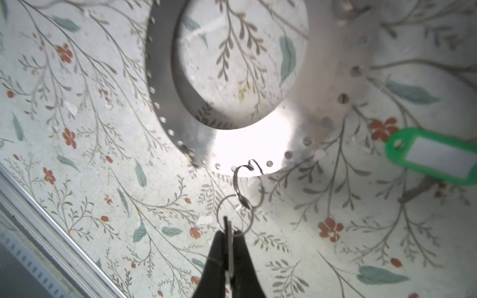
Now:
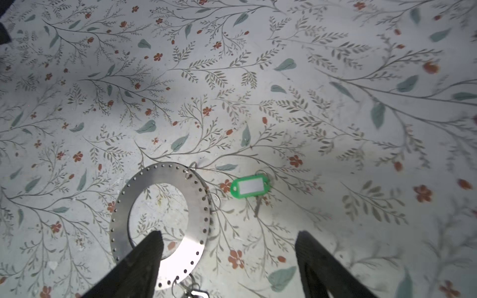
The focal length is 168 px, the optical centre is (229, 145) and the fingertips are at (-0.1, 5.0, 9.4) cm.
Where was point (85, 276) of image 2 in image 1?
[117, 143]
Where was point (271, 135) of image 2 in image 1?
out of view
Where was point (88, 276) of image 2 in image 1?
[121, 146]
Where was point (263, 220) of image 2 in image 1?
[409, 212]
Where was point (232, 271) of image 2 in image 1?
[317, 237]
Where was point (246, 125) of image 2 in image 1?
out of view
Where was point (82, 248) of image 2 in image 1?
[109, 107]
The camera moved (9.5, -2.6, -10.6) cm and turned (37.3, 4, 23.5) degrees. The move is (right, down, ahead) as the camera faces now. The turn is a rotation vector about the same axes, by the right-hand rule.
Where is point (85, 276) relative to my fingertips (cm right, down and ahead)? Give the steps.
Same point in image 1: (117, 143)
Lens distortion: small, but non-square pixels can throw off triangulation
Depth ~ 21.1 cm
Right of the camera ~ -18.2 cm
Down from the camera ~ 15.6 cm
Offset = (right, down, depth) - fingertips = (-18.2, 15.6, 21.1) - (-0.1, 5.0, 9.4) = (-18.1, 10.6, 11.7) cm
Between the fingers? no
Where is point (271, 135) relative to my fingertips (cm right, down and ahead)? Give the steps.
Same point in image 1: out of view, so can't triangulate
Depth ~ 22.0 cm
Right of the camera = (x - centre x) * depth / focal length = (271 - 229) * 22.0 / 168 = 5.5 cm
Down from the camera = (y - centre y) * depth / focal length = (135 - 145) * 22.0 / 168 = -1.3 cm
Offset = (right, down, depth) - fingertips = (5.5, -1.3, 22.0) - (-0.1, 5.0, 9.4) = (5.6, -6.3, 12.6) cm
Between the fingers? no
